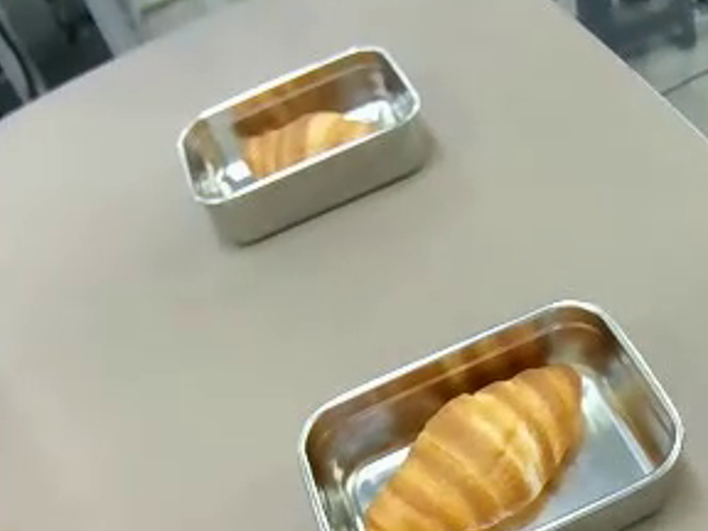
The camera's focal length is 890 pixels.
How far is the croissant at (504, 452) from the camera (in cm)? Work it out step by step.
Actual span ≈ 12.4 cm
Edges: (369, 507), (581, 422)
Apparent span = sqrt((581 - 369)^2 + (507 - 422)^2) = 228 px
Depth = focal length * actual span / apparent span = 890 * 12.4 / 228 = 48.4 cm
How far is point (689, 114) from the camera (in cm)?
200.4
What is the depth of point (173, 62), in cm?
89.0
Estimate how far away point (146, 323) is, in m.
0.648
